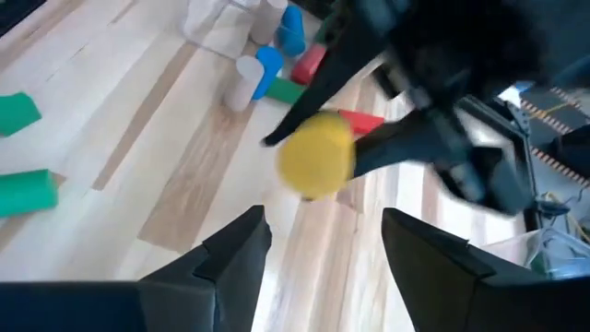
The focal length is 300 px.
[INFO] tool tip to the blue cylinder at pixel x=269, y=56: 25.2 centimetres
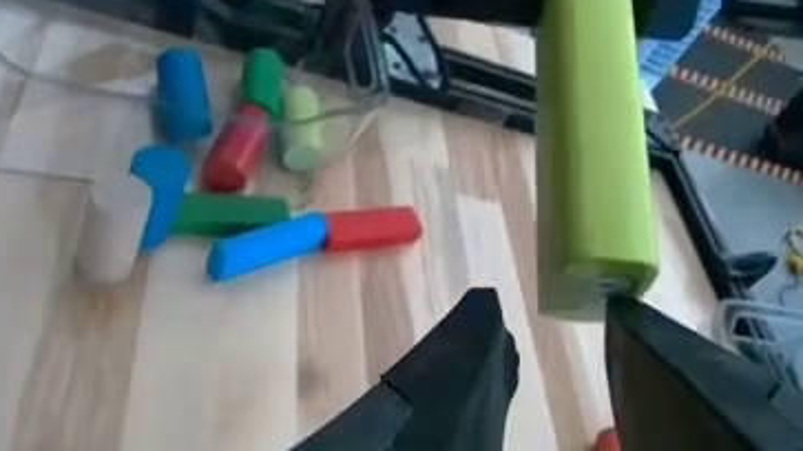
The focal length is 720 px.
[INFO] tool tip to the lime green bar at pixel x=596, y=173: 2.3 centimetres
